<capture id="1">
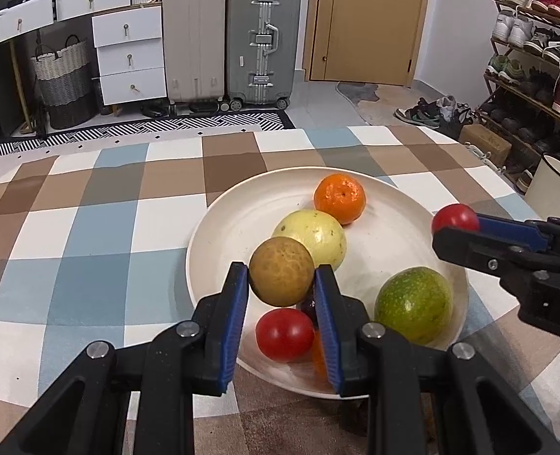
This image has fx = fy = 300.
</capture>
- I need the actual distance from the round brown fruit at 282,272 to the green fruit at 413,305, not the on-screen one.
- Estimated: 94 mm.
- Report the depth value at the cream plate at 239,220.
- That's 264 mm.
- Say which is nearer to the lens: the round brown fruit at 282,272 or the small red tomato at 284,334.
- The round brown fruit, I think.
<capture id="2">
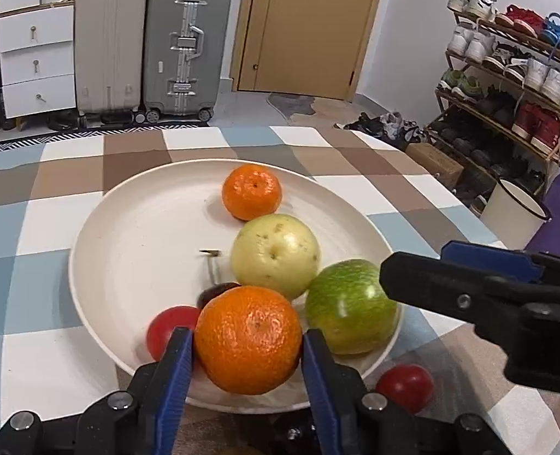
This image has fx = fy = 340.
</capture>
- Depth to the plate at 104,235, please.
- The depth is 208 mm.
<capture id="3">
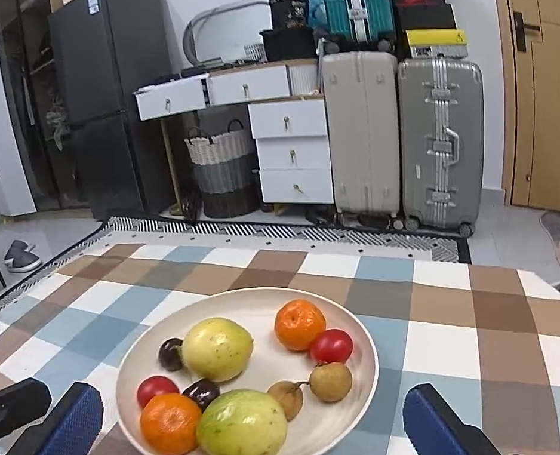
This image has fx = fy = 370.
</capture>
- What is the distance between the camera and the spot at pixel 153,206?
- 2255 mm or so.
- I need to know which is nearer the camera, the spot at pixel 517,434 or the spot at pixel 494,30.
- That's the spot at pixel 517,434.
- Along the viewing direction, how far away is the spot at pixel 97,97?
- I'd say 1999 mm.
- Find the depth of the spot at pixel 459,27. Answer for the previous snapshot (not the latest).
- It's 1351 mm away.
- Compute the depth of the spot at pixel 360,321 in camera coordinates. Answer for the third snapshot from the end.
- About 87 mm from the camera.
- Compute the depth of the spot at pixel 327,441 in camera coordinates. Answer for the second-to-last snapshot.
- The camera is 71 mm from the spot at pixel 327,441.
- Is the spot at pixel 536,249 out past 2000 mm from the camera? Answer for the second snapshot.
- Nope.
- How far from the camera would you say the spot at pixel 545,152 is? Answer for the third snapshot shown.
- Around 1767 mm.
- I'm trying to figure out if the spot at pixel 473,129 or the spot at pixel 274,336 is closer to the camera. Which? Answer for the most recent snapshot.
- It looks like the spot at pixel 274,336 is nearer.
